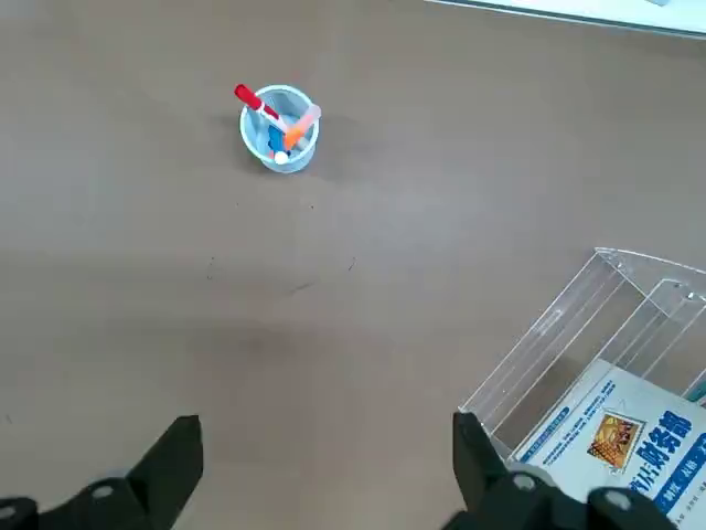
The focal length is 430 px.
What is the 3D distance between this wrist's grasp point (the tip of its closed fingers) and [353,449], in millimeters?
518

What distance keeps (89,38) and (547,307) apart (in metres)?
0.740

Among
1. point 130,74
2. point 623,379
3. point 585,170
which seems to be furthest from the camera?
point 585,170

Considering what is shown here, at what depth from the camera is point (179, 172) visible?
0.586 meters

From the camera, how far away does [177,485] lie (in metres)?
0.120

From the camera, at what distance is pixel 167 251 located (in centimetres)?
59.1

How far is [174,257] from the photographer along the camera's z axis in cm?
59.3

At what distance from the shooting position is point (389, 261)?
61.1cm

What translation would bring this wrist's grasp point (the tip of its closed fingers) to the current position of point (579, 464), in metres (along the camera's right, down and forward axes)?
(0.265, 0.170, 0.326)

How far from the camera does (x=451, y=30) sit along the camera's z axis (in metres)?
0.596

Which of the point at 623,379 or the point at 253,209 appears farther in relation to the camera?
the point at 253,209

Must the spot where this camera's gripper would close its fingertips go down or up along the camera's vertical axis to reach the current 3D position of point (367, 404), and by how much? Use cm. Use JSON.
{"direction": "down", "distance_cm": 14.6}

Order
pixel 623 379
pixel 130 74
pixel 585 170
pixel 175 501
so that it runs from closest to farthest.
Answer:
pixel 175 501
pixel 623 379
pixel 130 74
pixel 585 170

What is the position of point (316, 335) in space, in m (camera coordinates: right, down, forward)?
(-0.055, 0.097, 0.612)

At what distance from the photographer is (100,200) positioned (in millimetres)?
582

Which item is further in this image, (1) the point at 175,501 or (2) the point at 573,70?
(2) the point at 573,70

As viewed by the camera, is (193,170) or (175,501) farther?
(193,170)

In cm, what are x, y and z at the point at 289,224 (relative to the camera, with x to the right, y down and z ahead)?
(-9.1, -5.9, 59.9)

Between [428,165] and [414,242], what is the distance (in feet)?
0.365

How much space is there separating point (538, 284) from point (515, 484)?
0.580 m

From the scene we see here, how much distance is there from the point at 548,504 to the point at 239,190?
563mm

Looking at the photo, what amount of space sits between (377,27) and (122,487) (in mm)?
630

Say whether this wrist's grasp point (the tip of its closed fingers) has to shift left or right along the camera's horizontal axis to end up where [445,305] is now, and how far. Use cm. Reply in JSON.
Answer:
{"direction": "right", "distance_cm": 14.0}

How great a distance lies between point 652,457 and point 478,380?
0.234 m

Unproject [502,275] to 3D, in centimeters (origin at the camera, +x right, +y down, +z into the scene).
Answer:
(21.6, 1.2, 62.2)

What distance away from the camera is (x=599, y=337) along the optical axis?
634 millimetres

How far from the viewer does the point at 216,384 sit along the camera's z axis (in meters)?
0.608
